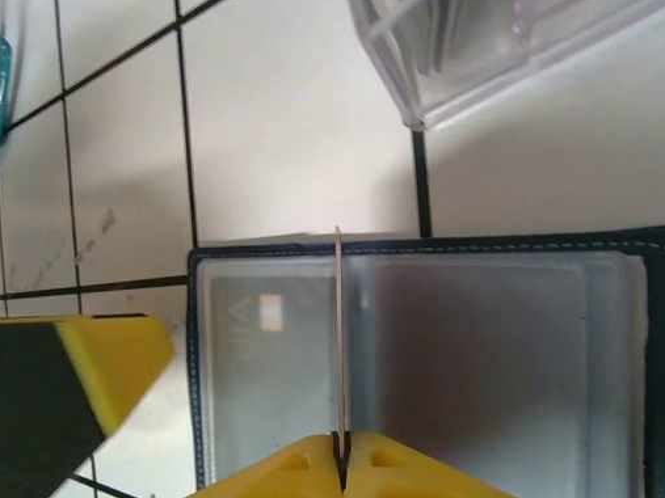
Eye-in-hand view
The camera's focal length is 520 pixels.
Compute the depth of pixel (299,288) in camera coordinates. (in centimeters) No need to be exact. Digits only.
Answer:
16
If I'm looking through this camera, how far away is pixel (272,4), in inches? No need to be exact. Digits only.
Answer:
7
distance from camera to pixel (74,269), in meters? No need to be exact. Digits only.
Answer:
0.26
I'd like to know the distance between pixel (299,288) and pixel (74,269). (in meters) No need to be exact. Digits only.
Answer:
0.16
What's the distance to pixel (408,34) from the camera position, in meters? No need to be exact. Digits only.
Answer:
0.14
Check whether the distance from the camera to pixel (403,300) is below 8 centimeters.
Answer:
No.
